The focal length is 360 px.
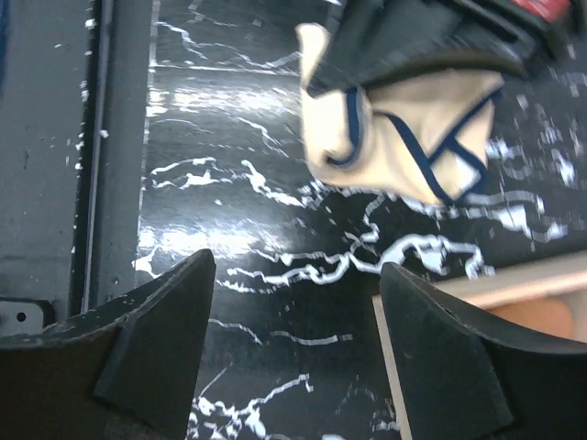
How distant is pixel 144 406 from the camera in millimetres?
86

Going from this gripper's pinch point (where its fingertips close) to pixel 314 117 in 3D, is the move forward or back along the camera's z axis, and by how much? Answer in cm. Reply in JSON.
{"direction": "forward", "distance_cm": 6.0}

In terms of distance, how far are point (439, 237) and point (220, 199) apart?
15.0 centimetres

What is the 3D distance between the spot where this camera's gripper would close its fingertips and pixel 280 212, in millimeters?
98

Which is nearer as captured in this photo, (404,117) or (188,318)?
(188,318)

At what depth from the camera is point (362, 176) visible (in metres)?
0.228

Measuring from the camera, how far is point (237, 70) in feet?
0.808

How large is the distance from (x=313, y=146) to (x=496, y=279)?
0.141 meters

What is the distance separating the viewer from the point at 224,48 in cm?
24.7

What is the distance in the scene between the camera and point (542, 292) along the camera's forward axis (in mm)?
191

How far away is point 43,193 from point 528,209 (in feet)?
1.083

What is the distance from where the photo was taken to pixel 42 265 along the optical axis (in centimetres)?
24.0

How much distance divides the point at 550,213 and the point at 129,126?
299mm

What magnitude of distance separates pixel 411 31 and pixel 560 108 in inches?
5.86

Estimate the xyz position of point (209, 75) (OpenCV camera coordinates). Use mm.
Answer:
(-60, -102, 246)

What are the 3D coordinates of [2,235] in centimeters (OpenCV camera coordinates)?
(-19.9, 0.8, 24.0)

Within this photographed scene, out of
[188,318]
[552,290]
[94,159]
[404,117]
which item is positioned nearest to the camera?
[188,318]

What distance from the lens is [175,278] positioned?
4.77 inches

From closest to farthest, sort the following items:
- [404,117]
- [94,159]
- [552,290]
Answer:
[552,290] → [404,117] → [94,159]

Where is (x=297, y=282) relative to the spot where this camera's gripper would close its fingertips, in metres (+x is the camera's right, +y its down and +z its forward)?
(0.002, 0.020, 0.092)

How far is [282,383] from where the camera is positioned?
23.9 cm

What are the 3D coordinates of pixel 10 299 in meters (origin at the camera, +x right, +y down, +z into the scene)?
(-0.191, 0.050, 0.236)

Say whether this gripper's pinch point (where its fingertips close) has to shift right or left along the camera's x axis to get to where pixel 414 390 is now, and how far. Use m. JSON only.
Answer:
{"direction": "right", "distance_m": 0.037}

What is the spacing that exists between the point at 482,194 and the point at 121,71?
10.48 inches

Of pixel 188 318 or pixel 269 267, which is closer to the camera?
pixel 188 318

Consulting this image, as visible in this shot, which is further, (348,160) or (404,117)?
(404,117)

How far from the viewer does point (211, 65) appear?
24.6cm
